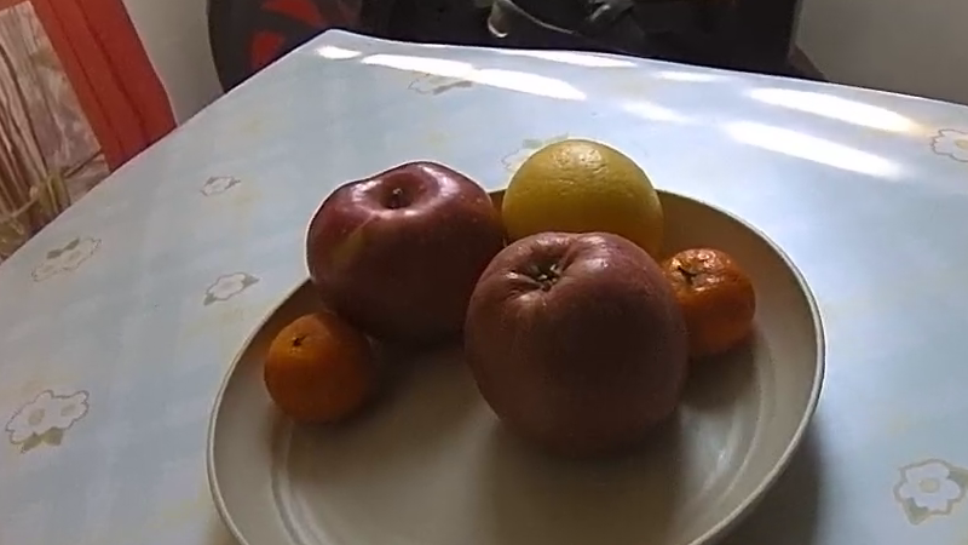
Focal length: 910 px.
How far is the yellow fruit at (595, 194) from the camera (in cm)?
31.3
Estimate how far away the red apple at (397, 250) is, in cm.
31.5
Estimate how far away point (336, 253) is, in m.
0.291
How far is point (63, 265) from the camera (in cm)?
45.0
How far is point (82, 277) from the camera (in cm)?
43.6
